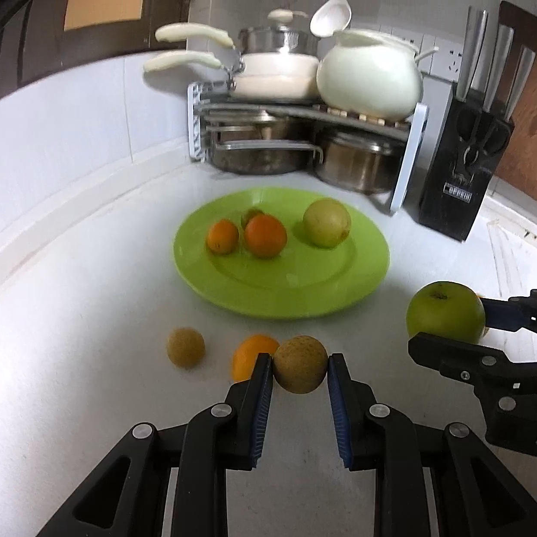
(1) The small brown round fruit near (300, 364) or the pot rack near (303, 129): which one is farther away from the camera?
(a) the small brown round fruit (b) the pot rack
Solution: (b)
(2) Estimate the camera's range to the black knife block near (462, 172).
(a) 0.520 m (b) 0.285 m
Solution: (b)
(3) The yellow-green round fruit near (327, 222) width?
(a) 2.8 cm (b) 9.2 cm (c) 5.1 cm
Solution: (c)
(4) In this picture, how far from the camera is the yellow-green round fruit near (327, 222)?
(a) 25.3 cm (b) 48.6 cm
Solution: (a)
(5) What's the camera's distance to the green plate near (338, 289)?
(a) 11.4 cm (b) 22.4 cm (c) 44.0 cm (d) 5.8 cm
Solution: (b)
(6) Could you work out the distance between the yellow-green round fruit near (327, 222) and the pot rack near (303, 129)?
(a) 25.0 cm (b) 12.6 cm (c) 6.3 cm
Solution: (a)
